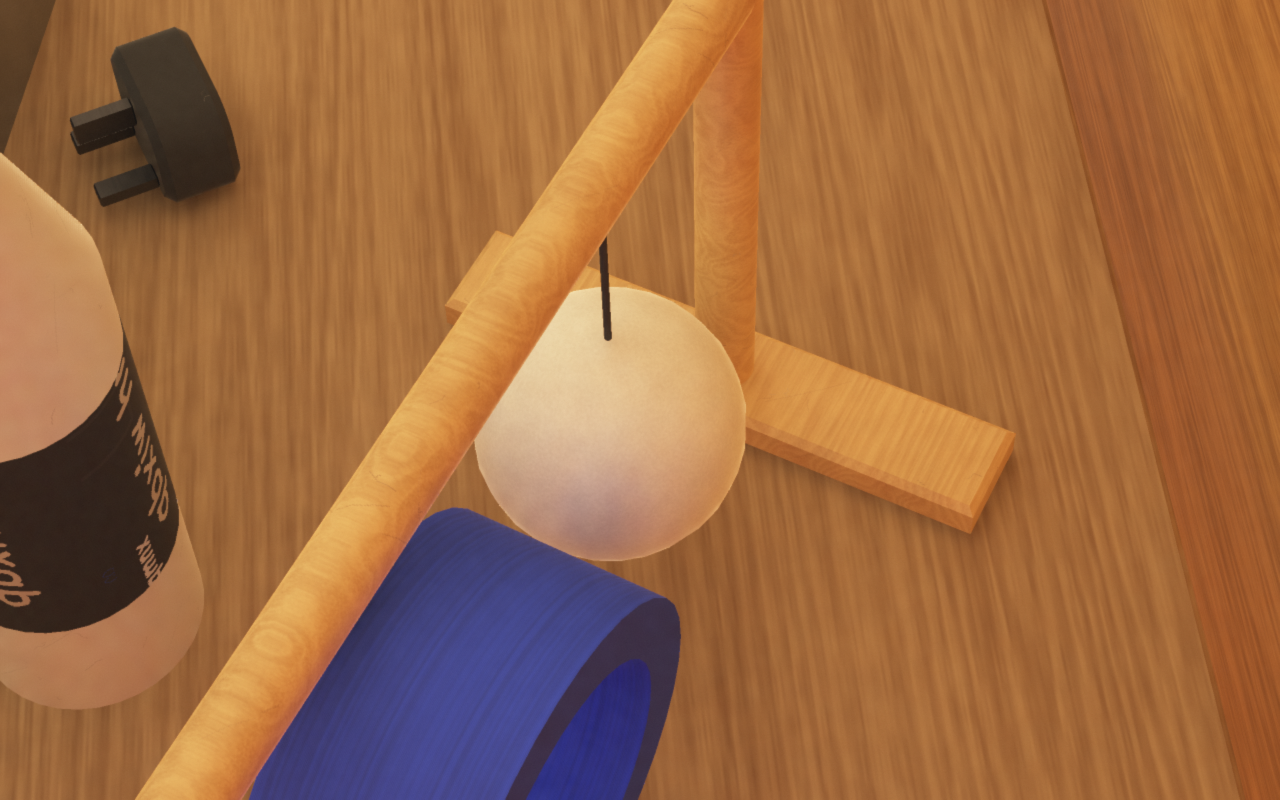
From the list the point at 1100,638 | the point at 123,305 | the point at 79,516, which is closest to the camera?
the point at 79,516

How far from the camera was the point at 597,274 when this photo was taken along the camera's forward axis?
2.380 feet

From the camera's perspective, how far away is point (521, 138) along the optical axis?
770mm

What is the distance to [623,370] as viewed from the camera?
1.956 ft

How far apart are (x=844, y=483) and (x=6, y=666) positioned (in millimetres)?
226

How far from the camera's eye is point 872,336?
726 mm

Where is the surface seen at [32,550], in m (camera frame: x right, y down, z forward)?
(-0.142, 0.035, 0.600)

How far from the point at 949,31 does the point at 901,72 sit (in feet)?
0.07

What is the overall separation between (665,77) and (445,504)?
0.590 feet

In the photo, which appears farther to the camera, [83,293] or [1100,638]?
[1100,638]

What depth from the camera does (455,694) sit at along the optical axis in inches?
19.49

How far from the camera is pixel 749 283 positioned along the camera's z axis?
0.67 m

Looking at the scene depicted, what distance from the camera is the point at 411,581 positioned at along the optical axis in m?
0.51

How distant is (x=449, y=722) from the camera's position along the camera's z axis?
1.616ft

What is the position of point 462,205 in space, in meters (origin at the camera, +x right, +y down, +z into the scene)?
(-0.052, -0.057, 0.756)

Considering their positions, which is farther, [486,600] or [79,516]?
[79,516]

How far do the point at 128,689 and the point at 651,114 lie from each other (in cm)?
22.0
